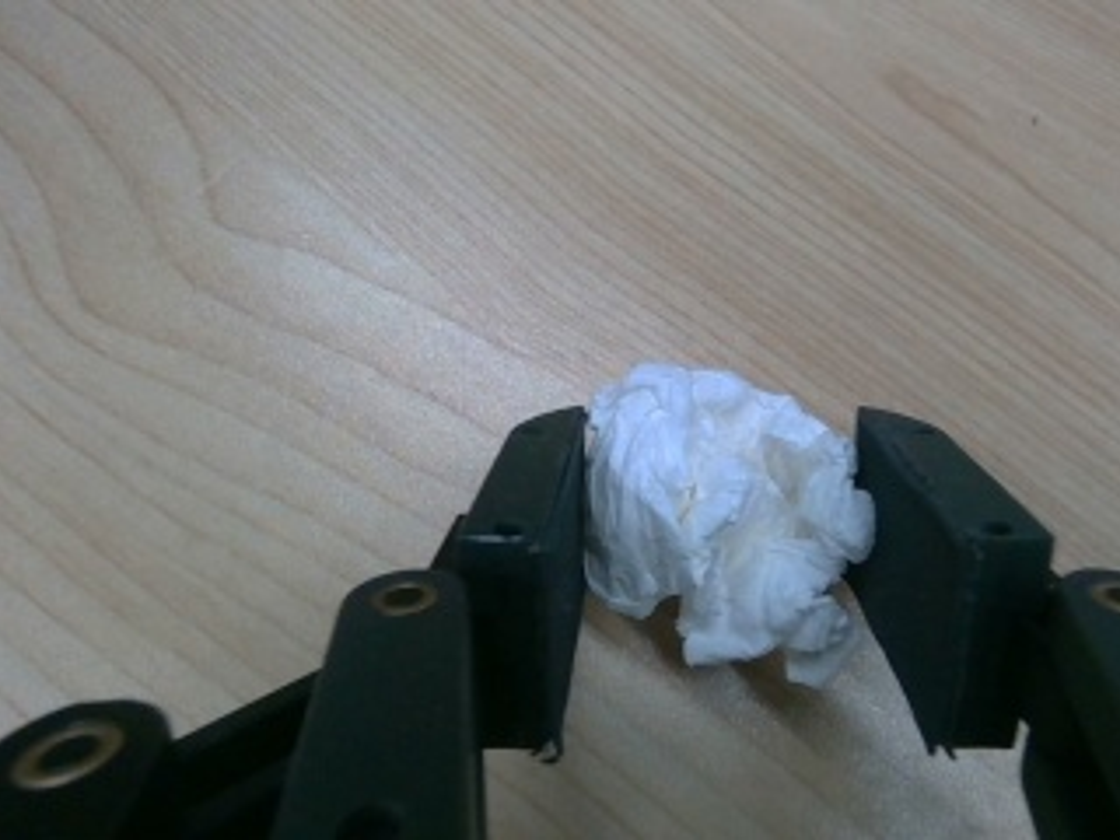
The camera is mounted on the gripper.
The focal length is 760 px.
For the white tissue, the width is 32 mm.
